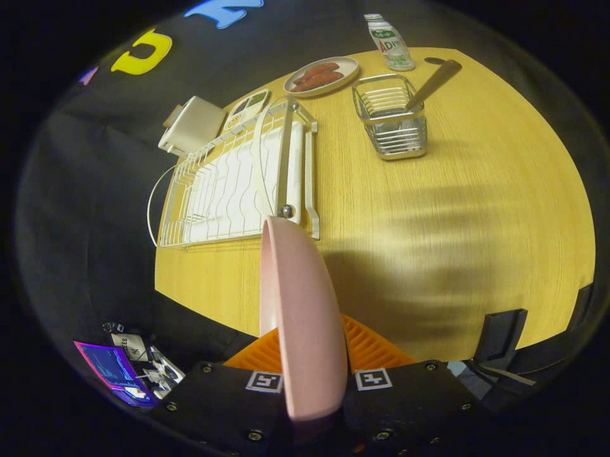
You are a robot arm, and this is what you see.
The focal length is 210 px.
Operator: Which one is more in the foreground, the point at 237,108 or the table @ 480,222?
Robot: the table @ 480,222
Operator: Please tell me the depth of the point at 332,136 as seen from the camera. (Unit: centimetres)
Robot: 30.9 centimetres
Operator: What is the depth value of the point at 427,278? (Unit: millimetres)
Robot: 189 millimetres
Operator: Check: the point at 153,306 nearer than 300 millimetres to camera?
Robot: no
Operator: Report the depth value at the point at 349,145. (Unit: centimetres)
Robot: 28.6 centimetres
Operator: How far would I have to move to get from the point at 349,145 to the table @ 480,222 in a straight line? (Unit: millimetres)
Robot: 218 millimetres
